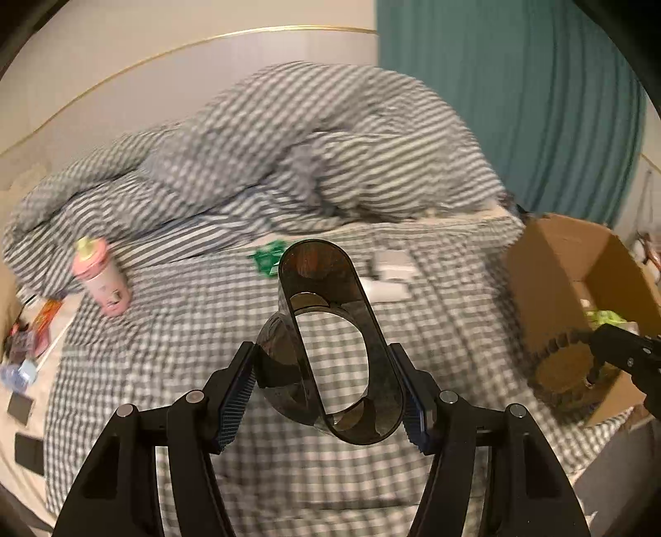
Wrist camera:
From the camera's point of view, is the bed at [206, 330] more than 7.2 in away? Write 1 for yes and 0 for no. 1
From the camera's point of view, is the spot at [491, 132] or the spot at [347, 180] farther away? the spot at [491, 132]
Is the spot at [488, 343] more in the foreground than the spot at [500, 143]? Write 1 for yes and 0 for no. 1
From where the camera stands, is the spot at [236, 402] or the spot at [350, 177] closer? the spot at [236, 402]
